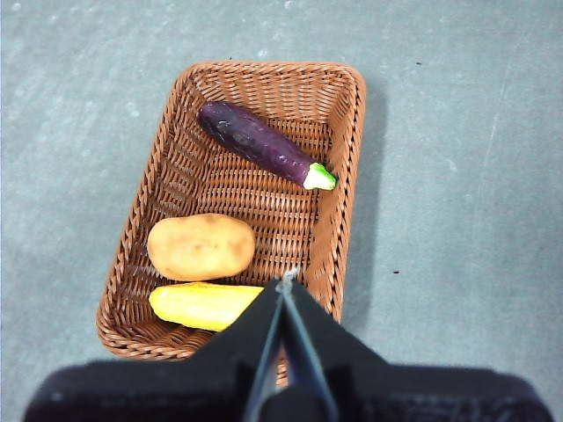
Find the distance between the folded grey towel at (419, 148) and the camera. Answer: Not in this picture
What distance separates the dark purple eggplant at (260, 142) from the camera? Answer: 37.4 cm
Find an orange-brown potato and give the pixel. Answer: (201, 247)
